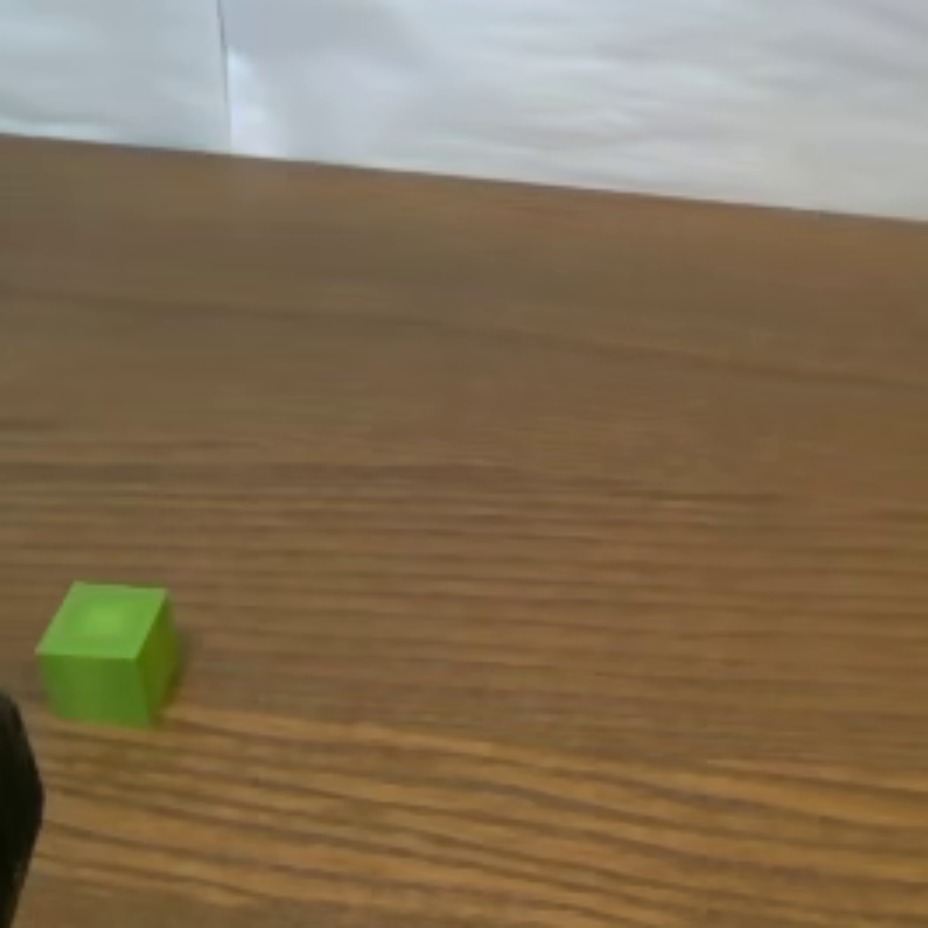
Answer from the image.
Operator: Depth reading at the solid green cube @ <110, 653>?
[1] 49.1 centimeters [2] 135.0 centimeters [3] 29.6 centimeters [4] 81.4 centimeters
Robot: 3
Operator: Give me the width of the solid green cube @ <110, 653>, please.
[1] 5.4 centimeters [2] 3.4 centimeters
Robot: 2
